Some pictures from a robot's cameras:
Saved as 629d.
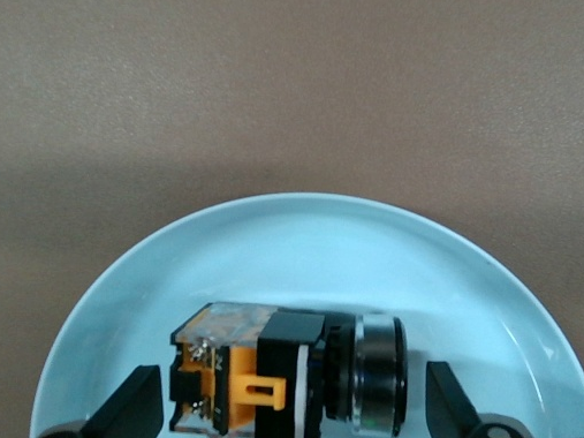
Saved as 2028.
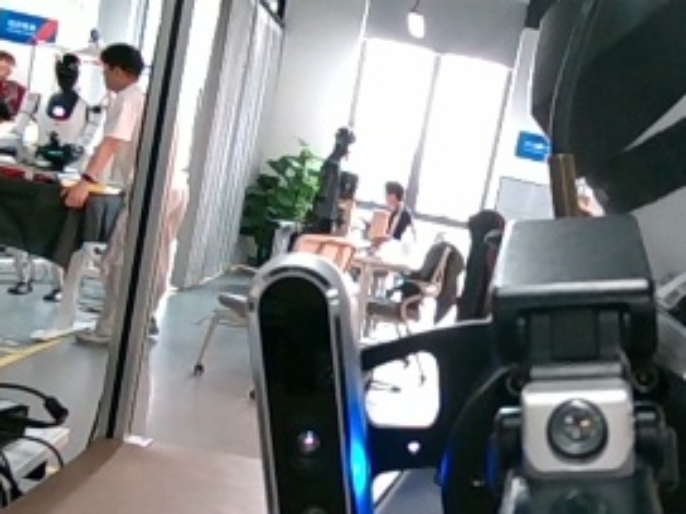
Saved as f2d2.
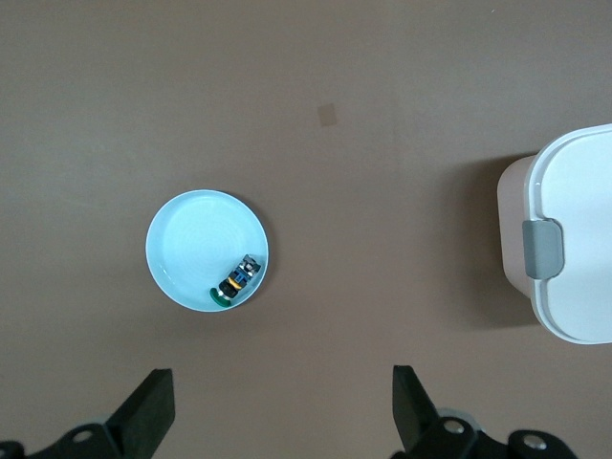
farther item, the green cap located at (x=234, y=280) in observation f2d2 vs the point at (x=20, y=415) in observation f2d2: The point at (x=20, y=415) in observation f2d2.
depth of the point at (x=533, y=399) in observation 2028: 15.3 centimeters.
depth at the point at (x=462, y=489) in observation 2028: 21.6 centimeters.
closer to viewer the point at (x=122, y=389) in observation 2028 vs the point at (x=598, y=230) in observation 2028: The point at (x=598, y=230) in observation 2028.
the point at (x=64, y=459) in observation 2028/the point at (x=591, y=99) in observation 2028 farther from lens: The point at (x=64, y=459) in observation 2028.
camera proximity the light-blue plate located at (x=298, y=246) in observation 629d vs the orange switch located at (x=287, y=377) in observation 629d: The orange switch.
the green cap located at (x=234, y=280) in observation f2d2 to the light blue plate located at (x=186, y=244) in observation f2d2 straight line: 9.9 centimeters.
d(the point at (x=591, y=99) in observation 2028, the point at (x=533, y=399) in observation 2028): 21.6 centimeters.
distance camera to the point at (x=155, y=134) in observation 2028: 142.1 centimeters.
